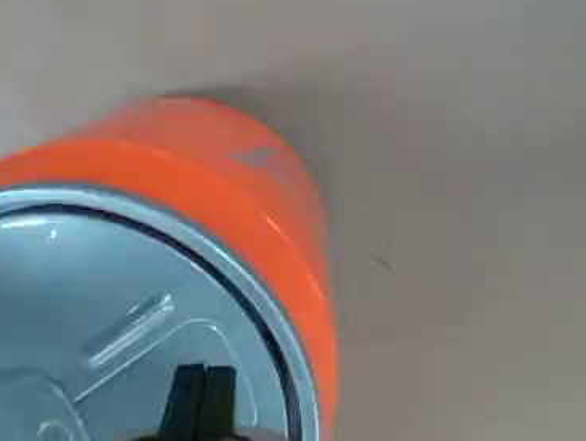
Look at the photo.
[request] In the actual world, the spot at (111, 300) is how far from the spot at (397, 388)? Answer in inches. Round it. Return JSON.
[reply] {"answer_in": 12}
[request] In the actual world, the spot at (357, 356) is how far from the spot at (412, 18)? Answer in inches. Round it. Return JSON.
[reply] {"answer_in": 8}
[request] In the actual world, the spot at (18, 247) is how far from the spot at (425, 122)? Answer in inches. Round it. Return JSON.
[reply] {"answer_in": 11}
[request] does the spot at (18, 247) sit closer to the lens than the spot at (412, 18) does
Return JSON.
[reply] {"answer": true}
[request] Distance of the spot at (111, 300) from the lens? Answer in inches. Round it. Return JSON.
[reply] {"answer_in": 6}
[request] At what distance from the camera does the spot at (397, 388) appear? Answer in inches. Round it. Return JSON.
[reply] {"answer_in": 17}
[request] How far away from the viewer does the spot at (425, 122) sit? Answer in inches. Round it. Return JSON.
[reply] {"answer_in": 15}
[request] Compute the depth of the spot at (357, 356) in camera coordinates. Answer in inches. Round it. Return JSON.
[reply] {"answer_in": 16}
